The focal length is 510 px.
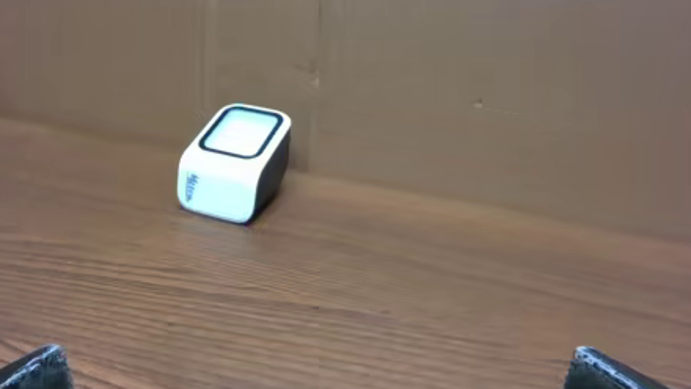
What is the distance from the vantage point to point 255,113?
57.1cm

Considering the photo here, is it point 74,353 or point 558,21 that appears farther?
point 558,21

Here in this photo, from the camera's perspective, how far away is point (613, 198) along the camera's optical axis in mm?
603

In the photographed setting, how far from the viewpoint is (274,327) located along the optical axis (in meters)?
0.387

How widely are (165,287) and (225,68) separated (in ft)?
1.089

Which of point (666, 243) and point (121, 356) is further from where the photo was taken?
point (666, 243)

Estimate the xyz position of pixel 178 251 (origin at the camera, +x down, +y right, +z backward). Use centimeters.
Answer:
(5.3, -15.5, -46.2)

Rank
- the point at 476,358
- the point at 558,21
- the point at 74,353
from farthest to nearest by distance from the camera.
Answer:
the point at 558,21 > the point at 476,358 > the point at 74,353

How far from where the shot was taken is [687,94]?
546 millimetres

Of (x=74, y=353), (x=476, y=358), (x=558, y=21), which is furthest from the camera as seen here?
(x=558, y=21)

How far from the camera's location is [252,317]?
15.48 inches

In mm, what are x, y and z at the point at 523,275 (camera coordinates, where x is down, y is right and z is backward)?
(77, 169, -497)

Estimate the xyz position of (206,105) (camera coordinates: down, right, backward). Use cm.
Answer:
(-11.9, -18.6, -66.8)

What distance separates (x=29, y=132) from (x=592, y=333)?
0.726m

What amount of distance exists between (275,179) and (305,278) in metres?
0.154

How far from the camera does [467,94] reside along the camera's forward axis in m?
0.593

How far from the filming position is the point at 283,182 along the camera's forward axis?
627 mm

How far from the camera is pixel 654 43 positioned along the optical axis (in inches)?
21.00

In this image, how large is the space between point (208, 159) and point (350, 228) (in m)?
0.165

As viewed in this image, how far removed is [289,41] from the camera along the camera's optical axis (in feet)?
2.009

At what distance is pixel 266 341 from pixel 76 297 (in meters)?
0.157

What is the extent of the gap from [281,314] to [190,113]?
37.8 centimetres
